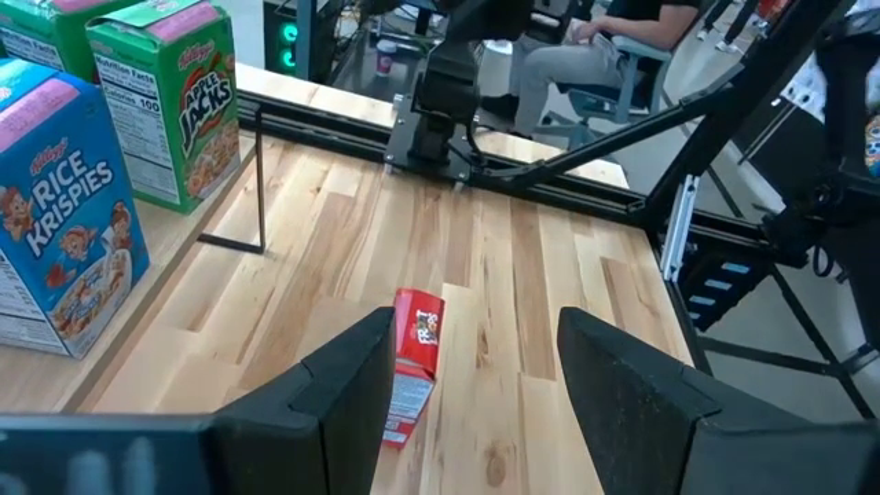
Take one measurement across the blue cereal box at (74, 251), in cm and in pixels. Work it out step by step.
Physical size ≈ 13.6 cm
Opposite edges: (74, 77), (74, 355)
Size in the image = 355 - 77 = 278 px
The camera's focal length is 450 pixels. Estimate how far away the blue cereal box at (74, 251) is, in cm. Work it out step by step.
Depth = focal length × physical size / size in the image = 450 × 13.6 / 278 = 22.0 cm
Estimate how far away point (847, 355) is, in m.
2.014
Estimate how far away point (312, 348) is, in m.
0.431
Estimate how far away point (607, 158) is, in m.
0.858
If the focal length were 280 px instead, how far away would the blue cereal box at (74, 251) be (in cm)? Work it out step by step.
Depth = focal length × physical size / size in the image = 280 × 13.6 / 278 = 13.7 cm
